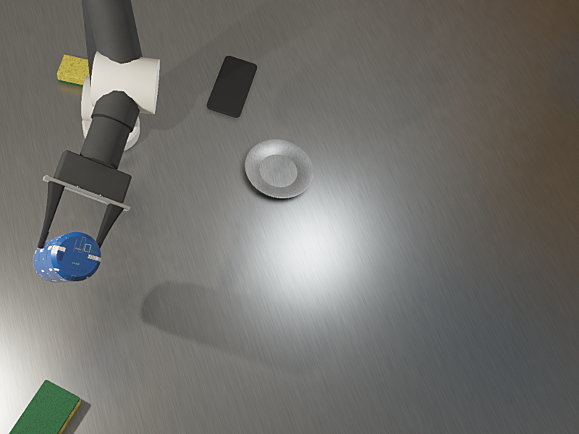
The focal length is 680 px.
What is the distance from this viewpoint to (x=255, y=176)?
1419mm

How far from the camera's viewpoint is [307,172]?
144.7 centimetres

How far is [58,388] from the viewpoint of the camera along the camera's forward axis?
1.13 meters

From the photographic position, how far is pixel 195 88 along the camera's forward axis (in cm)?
150.9

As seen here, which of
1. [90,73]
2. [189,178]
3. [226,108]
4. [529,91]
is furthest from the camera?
[529,91]

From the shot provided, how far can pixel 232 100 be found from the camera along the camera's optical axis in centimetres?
150.3

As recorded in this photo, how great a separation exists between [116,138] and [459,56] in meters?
1.02

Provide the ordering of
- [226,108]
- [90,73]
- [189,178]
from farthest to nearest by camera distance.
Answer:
1. [226,108]
2. [189,178]
3. [90,73]

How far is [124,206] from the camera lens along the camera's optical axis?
103.2 cm

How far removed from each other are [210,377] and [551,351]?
2.241ft

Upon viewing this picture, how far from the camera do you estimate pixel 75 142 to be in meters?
1.39

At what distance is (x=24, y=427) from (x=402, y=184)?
0.88 metres

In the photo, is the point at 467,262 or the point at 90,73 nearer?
the point at 90,73

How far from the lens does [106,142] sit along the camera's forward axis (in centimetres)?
100.6

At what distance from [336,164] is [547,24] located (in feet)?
2.60

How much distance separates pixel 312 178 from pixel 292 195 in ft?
0.21

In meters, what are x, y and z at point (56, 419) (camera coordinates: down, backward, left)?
(0.328, -1.110, 0.378)

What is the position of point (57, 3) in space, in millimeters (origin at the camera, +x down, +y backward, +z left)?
(-481, -1547, 524)

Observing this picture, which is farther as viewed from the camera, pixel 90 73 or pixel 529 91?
pixel 529 91

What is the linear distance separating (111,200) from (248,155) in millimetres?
463

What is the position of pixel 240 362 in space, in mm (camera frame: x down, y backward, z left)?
(264, -1240, 88)

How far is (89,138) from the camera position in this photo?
1.01m
